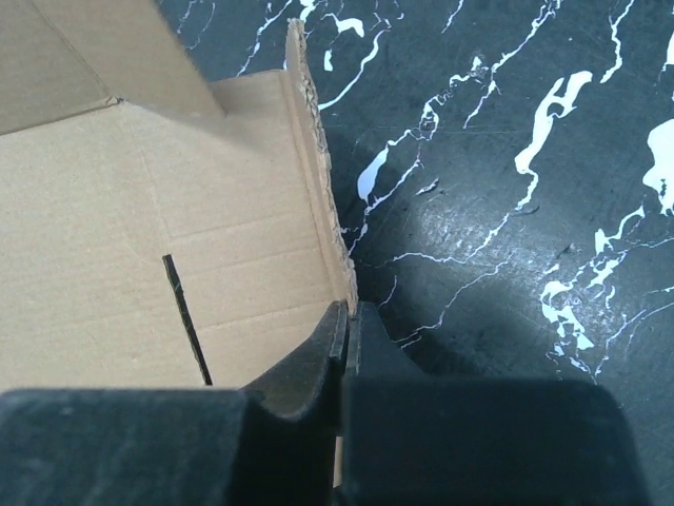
[request] need distance the point at (294, 266) to the point at (559, 300)
Options: 0.113 m | 0.060 m
[reply] 0.113 m
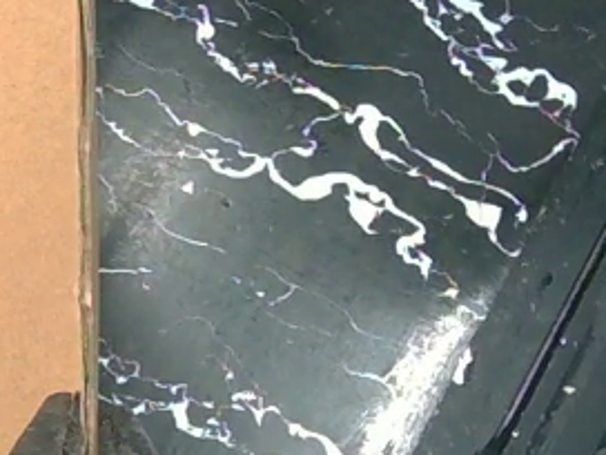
[request] need distance the point at (319, 241) to the point at (192, 364)
Options: 0.162 m | 0.092 m
[reply] 0.092 m
